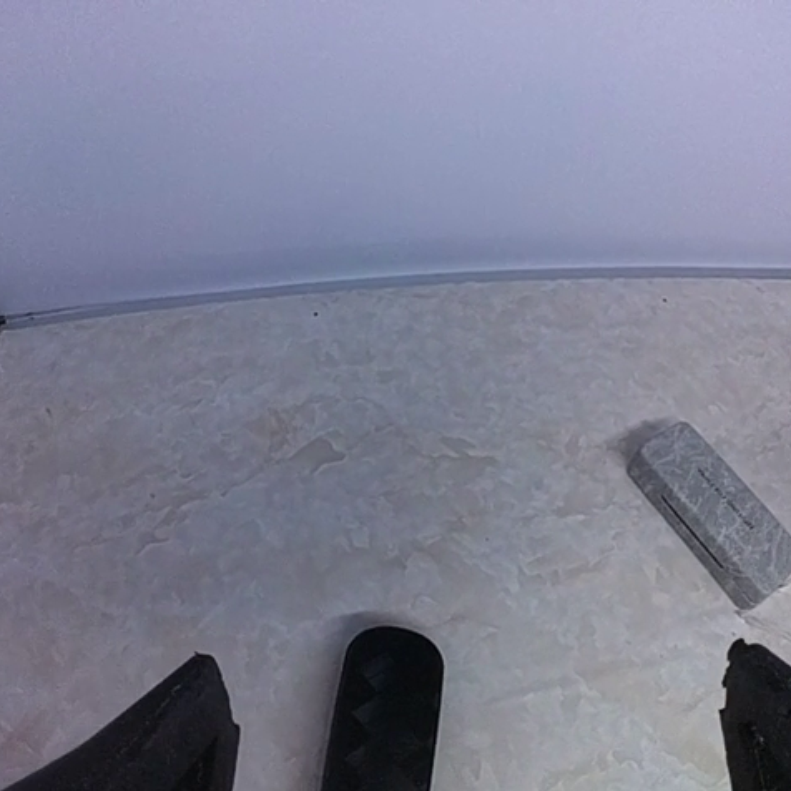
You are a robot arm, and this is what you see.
Q: how far to the grey case at pixel <732, 532> from the fingertips
A: 0.384 m
